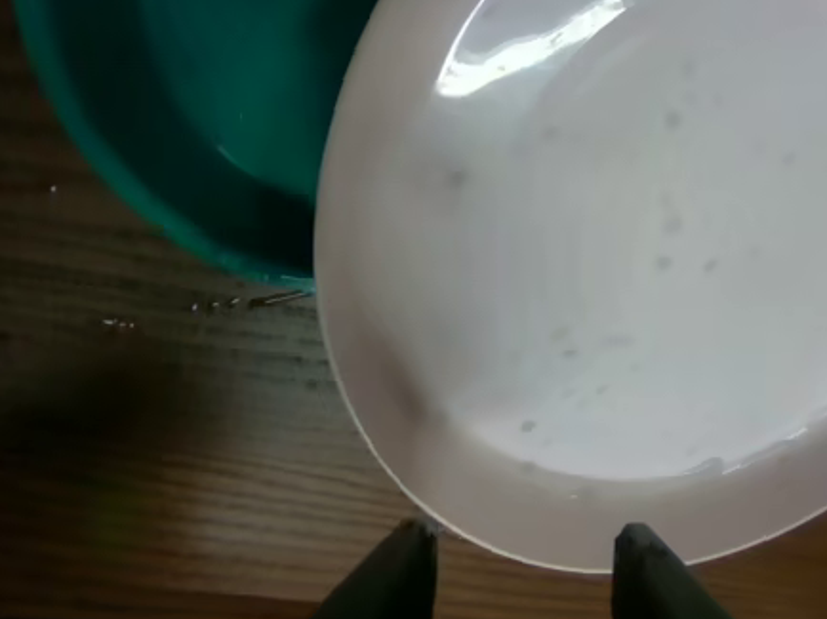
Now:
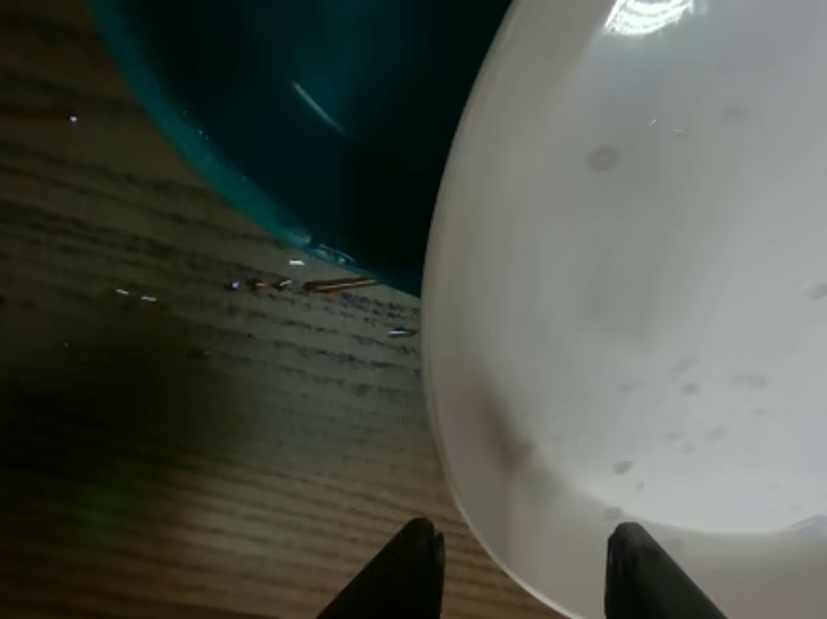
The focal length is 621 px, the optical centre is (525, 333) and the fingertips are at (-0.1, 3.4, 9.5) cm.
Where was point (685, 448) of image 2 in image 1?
[577, 405]
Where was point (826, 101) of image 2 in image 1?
[631, 115]
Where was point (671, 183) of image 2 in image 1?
[519, 191]
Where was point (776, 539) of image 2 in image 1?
[680, 482]
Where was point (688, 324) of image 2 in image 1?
[560, 301]
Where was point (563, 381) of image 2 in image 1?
[464, 357]
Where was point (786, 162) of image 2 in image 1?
[610, 165]
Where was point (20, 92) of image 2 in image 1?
[10, 174]
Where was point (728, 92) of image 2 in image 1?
[546, 118]
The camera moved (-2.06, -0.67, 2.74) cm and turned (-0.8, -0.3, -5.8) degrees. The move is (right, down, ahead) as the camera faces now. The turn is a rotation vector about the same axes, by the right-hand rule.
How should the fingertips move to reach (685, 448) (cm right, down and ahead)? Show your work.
Match in image 1: (577, 405)
Lens distortion: small
Without the rotation = (577, 405) rotated by (0.8, 0.3, 5.8) degrees = (573, 401)
Parallax in x = 573 − 685 = -112 px
Pixels from centre = 573 − 525 = 48 px
Depth = (focal length × move right − pixels from centre × move ahead) ÷ parallax = (621 × (-2.06) − 48 × 2.74) ÷ (-112) = (-1279.26 − 131.52) ÷ (-112) = -1410.78 ÷ (-112) = 12.6 cm
Right of the camera = (x − centre x) × depth ÷ focal length = (685 − 525) × 12.6 ÷ 621 = 3.2 cm
Down from the camera = (y − centre y) × depth ÷ focal length = (448 − 333) × 12.6 ÷ 621 = 2.3 cm
From the fingertips = (right, down, depth) − fingertips = (3.2, 2.3, 12.6) − (-0.1, 3.4, 9.5) = (3.3, -1.1, 3.1) cm
Would the fingertips close on that exact spot? no
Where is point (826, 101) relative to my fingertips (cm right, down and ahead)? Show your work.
Match in image 1: (631, 115)
Lens distortion: small
Without the rotation = (631, 115) rotated by (0.8, 0.3, 5.8) degrees = (657, 117)
Parallax in x = 657 − 826 = -169 px
Pixels from centre = 657 − 525 = 132 px
Depth = (focal length × move right − pixels from centre × move ahead) ÷ parallax = (621 × (-2.06) − 132 × 2.74) ÷ (-169) = (-1279.26 − 361.68) ÷ (-169) = -1640.94 ÷ (-169) = 9.7 cm
Right of the camera = (x − centre x) × depth ÷ focal length = (826 − 525) × 9.7 ÷ 621 = 4.7 cm
Down from the camera = (y − centre y) × depth ÷ focal length = (101 − 333) × 9.7 ÷ 621 = -3.6 cm
From the fingertips = (right, down, depth) − fingertips = (4.7, -3.6, 9.7) − (-0.1, 3.4, 9.5) = (4.8, -7.0, 0.2) cm
Would the fingertips close on that exact spot? no
